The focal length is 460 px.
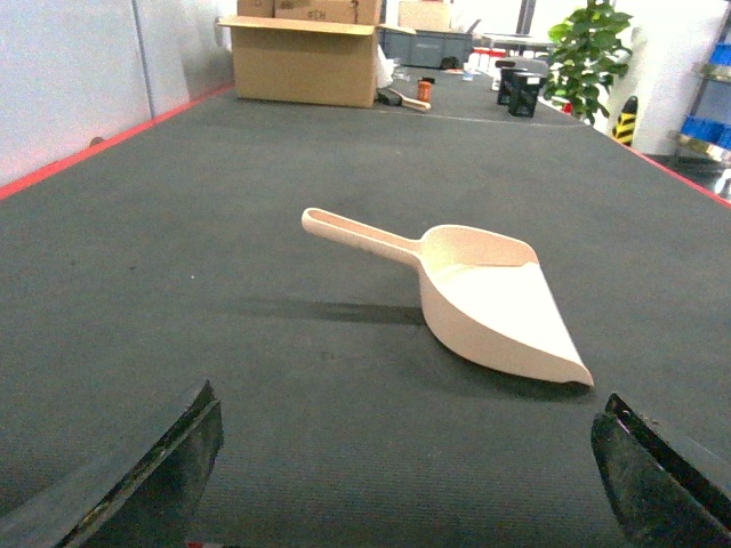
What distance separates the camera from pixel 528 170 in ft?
3.28

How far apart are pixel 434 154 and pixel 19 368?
91.6 cm

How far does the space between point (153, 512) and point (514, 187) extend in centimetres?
90.3

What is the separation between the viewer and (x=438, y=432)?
354 millimetres

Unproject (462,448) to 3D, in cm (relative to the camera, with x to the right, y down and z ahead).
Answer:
(6.6, 13.3, 34.3)

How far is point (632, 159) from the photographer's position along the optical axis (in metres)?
1.11

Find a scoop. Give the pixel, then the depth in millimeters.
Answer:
[486, 297], 518 millimeters

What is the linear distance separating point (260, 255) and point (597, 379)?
1.364 ft

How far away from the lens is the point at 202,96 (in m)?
1.60

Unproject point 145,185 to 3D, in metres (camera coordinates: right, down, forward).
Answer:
(-0.422, -0.165, 0.824)

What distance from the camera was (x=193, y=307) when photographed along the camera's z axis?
18.87 inches

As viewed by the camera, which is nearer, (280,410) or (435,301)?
(280,410)

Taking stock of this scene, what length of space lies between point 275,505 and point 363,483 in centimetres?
6.2

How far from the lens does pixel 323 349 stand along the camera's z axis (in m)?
0.43

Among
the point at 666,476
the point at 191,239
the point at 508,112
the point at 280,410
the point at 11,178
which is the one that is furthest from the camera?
the point at 508,112

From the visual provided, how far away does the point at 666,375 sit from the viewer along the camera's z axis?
0.42m

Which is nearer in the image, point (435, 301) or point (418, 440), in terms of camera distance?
point (418, 440)

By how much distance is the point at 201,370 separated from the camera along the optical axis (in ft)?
1.30
